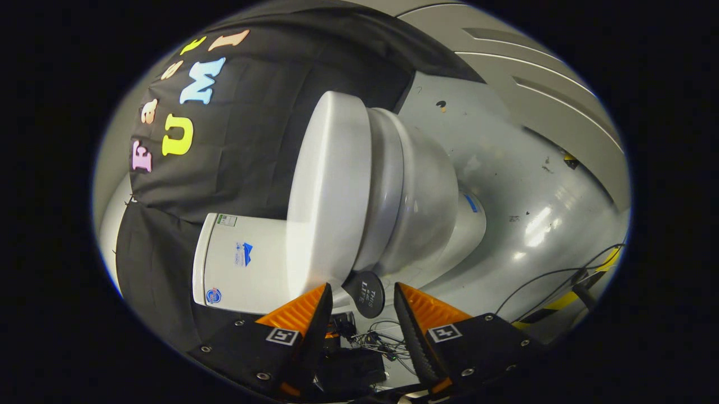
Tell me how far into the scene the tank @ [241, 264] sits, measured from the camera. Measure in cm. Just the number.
40

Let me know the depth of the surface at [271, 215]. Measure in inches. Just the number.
44

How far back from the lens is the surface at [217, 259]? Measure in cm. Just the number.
37

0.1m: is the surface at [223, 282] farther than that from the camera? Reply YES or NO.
YES

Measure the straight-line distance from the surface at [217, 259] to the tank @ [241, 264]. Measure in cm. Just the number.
8

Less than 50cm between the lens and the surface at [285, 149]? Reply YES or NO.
NO

